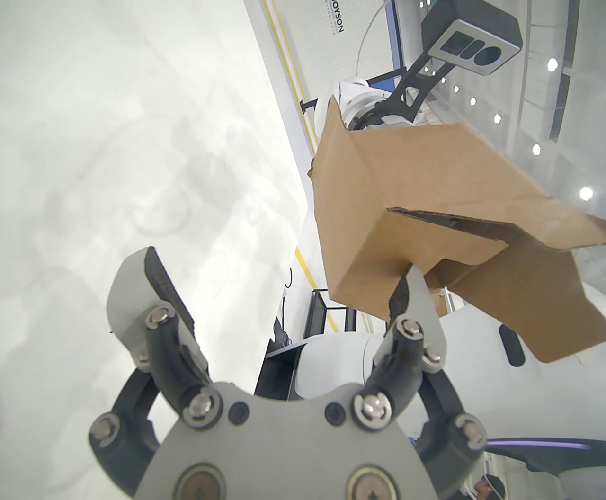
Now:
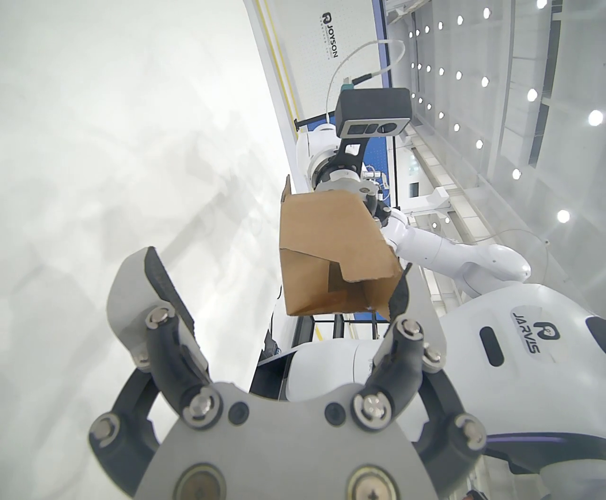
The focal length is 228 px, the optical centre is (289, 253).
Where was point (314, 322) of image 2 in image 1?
[326, 309]
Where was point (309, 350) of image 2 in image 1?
[318, 343]
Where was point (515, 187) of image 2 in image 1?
[536, 163]
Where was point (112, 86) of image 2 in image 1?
[84, 82]
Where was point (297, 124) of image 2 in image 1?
[303, 106]
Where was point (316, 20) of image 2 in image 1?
out of view
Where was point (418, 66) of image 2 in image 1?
hidden
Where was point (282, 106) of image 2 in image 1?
[286, 87]
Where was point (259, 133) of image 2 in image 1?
[258, 119]
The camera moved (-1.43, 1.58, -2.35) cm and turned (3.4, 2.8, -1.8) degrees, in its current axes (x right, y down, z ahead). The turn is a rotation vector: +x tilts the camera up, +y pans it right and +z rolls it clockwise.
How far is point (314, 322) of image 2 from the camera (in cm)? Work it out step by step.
Same point in image 1: (326, 309)
Lens distortion: small
With the camera's turn undone = (326, 309) rotated by (-3.4, -2.8, 1.8) degrees = (313, 324)
Disparity in y = 324 - 322 = 2 px, too small to triangulate
Depth by eye ≈ 247.6 cm
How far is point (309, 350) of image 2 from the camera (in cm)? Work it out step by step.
Same point in image 1: (318, 343)
Lens distortion: small
With the camera's turn undone = (318, 343) rotated by (-3.4, -2.8, 1.8) degrees = (304, 359)
Disparity in y = 359 - 350 = 9 px, too small to triangulate
Depth by eye ≈ 62.3 cm
